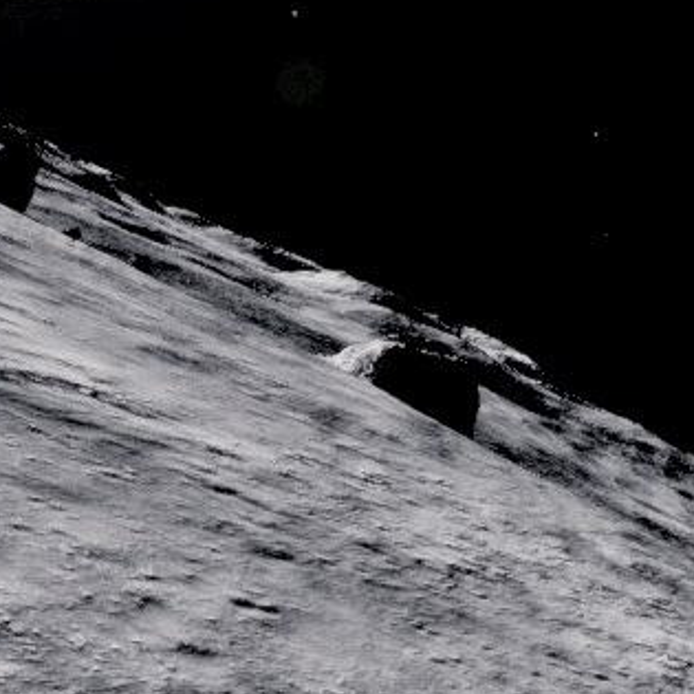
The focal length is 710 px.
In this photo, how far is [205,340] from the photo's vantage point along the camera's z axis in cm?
3941

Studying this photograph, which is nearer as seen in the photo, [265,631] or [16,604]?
[16,604]

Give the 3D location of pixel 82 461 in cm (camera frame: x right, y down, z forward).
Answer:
(-487, 198, 1422)

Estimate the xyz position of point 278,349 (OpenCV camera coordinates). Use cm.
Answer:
(-454, -21, 5013)

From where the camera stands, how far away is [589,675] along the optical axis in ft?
52.2

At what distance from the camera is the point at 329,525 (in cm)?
1766

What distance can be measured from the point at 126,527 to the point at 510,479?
103 ft

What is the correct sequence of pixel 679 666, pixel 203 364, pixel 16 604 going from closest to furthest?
pixel 16 604
pixel 679 666
pixel 203 364

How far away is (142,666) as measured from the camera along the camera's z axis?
8.91 m

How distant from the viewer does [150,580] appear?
1095cm

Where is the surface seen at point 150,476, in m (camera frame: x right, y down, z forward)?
(-3.84, 2.43, 15.17)

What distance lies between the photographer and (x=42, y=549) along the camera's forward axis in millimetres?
10364

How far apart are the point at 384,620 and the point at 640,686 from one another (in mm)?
7101

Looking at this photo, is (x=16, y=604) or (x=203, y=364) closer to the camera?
(x=16, y=604)

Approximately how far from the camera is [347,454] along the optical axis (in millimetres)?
27516

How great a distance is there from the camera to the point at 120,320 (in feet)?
108

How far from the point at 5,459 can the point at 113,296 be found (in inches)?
1091

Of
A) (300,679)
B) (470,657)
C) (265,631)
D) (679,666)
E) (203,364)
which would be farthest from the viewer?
(203,364)

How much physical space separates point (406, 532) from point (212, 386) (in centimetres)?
1104

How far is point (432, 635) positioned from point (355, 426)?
69.9 ft

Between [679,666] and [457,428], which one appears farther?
[457,428]

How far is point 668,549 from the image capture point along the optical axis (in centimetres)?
4309

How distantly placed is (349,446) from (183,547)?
56.5ft
